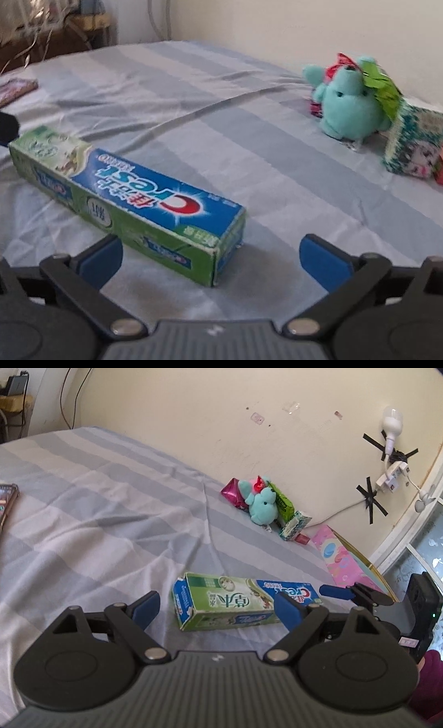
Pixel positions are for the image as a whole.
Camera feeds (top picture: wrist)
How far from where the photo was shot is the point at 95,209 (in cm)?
17.3

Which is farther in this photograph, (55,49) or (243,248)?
(55,49)

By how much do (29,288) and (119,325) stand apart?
41mm

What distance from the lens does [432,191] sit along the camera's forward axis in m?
0.248

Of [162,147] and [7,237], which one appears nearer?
[7,237]

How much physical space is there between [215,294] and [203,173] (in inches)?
4.30

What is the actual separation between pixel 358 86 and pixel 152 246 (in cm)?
26.1

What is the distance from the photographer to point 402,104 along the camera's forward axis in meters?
0.236

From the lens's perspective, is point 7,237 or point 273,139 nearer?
point 7,237

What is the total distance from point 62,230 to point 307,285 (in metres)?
0.157

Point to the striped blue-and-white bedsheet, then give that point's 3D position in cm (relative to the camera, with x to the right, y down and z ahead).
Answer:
(248, 118), at (3.0, -7.0, 33.0)

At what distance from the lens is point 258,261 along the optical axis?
171 millimetres

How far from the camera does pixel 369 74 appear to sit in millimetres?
279

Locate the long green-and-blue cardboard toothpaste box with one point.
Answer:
(127, 196)

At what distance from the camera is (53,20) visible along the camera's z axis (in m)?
0.653

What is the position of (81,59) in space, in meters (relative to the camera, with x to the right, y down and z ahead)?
(-0.271, -0.232, 0.498)

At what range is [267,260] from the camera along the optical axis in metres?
0.173

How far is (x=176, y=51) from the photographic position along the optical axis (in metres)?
0.574

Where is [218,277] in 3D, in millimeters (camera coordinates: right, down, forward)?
(-1, 54, 159)
